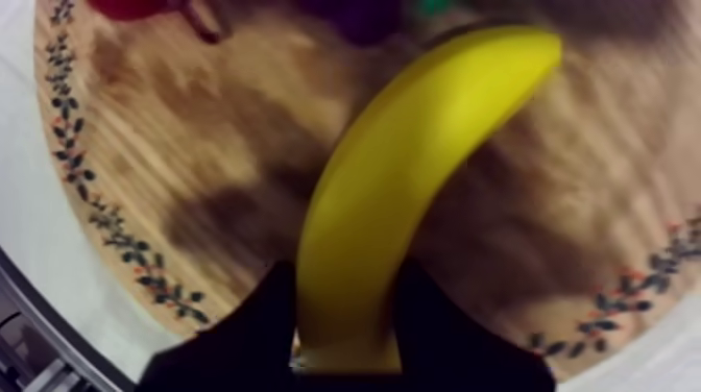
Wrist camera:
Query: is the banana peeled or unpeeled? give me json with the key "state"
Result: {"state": "unpeeled"}
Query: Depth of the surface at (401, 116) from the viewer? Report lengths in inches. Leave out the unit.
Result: 3.8
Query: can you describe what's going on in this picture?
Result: a yellow banana is between the dark fingers of a gripper, above a round wood-look surface with a leafy border that has little red dots. parts of a red thing, a purple thing and a green thing show along the top edge. the area around the round surface is whitish.
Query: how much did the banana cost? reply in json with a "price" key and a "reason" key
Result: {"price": null, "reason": "can't tell the price from the photo"}
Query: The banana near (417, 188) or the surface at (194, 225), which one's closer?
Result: banana near (417, 188)
